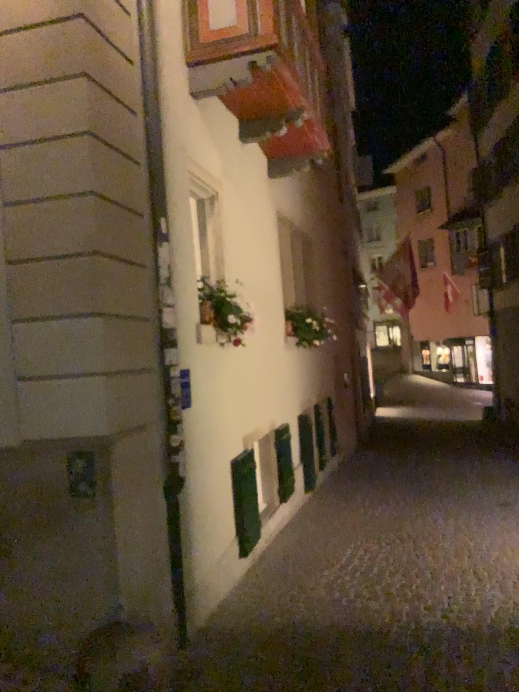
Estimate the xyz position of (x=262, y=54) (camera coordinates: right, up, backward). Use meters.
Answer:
(0.03, 2.23, -4.55)

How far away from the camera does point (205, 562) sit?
449cm

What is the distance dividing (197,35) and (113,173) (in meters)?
1.99

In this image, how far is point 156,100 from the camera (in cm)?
399

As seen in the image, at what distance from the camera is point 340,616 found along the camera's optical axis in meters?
3.96

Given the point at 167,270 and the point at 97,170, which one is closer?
the point at 97,170

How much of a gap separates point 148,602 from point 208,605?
1276 millimetres

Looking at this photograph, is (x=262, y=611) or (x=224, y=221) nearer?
(x=262, y=611)

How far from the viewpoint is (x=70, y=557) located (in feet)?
9.96

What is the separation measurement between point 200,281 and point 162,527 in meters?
1.95

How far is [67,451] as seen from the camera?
3057 millimetres

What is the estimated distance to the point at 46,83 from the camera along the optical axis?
10.2 ft

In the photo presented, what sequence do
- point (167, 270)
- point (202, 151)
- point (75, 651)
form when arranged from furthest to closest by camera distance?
point (202, 151) → point (167, 270) → point (75, 651)

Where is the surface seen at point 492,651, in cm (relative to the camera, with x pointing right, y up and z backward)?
(138, -185, -343)

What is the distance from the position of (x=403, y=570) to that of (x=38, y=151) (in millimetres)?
4081

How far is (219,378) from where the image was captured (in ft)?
15.9

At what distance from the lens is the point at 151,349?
354cm

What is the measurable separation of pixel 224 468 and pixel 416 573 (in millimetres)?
1767

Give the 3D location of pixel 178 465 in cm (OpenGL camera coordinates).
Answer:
(-52, -82, -377)

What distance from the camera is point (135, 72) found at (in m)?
3.64

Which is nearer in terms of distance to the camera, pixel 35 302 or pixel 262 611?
pixel 35 302

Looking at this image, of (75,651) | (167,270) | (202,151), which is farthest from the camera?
(202,151)

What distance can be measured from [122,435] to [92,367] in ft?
1.52
